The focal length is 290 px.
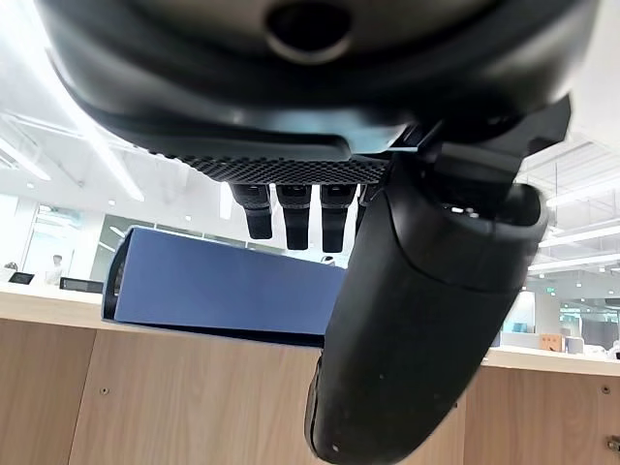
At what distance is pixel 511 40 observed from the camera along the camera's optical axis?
0.043 meters

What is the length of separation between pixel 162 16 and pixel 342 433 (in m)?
0.098

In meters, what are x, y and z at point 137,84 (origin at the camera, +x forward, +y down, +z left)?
(0.049, -0.026, 0.031)

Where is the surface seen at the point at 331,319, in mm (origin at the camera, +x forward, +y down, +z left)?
(85, 22, -2)

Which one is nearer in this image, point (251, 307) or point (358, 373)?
point (358, 373)

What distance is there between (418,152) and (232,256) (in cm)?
10.0

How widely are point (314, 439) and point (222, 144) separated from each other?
90mm

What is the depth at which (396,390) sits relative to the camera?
74 millimetres

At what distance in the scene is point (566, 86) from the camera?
5.2 cm

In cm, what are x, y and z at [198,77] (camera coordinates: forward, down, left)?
(4.9, -2.7, 2.1)

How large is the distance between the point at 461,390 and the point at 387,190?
0.052 metres

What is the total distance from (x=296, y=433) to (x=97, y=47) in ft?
1.901

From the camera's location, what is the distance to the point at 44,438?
1.037ft

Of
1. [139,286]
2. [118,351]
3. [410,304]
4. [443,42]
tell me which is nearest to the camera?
[443,42]

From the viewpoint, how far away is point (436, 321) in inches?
2.56

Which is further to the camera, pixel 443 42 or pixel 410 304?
pixel 410 304

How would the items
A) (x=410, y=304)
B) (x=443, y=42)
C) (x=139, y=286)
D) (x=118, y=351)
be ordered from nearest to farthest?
(x=443, y=42), (x=410, y=304), (x=139, y=286), (x=118, y=351)

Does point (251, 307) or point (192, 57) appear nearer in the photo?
point (192, 57)

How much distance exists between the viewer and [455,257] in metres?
0.058

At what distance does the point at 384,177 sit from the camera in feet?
0.227

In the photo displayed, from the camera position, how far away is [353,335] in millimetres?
74

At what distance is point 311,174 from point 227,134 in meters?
0.031

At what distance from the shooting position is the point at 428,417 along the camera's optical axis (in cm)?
7.5
